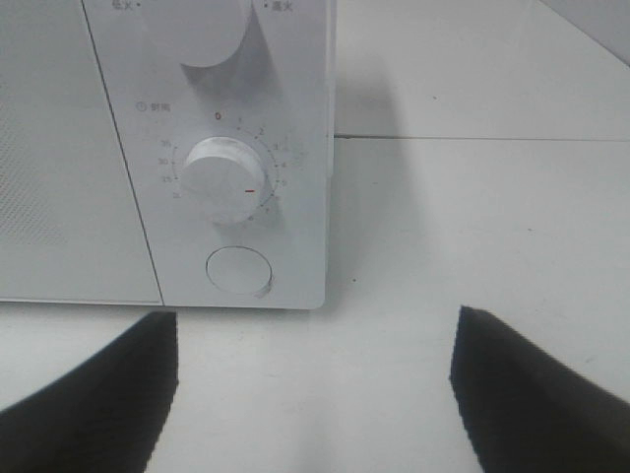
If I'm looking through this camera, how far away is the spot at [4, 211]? Its depth is about 25.4 centimeters.
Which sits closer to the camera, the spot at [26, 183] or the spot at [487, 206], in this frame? The spot at [26, 183] is in front.
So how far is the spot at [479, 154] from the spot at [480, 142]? 2.5 centimeters
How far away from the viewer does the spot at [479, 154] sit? 47.6 centimeters or so.
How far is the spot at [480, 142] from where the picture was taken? Roughly 49.5 centimeters from the viewpoint.
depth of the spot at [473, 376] It's about 10.8 centimeters away.
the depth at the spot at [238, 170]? Maybe 21.3 centimeters.
